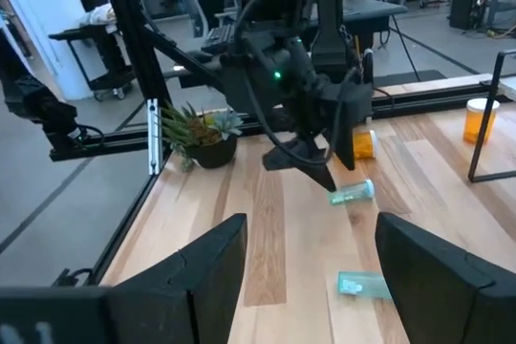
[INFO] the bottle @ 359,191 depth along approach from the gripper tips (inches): 12.1
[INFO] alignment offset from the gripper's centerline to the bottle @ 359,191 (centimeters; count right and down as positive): 9.6, 12.2
